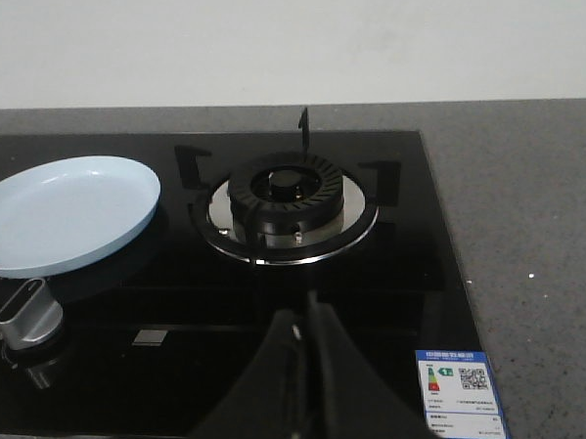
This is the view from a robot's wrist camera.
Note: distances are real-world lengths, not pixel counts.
| spatial distance the spot at (467, 69) to the spot at (482, 230) | 314 mm |
| the spot at (192, 221) depth (from camera) | 463 mm |
| nearer item, the spot at (34, 337) vs the spot at (467, 69) | the spot at (34, 337) |
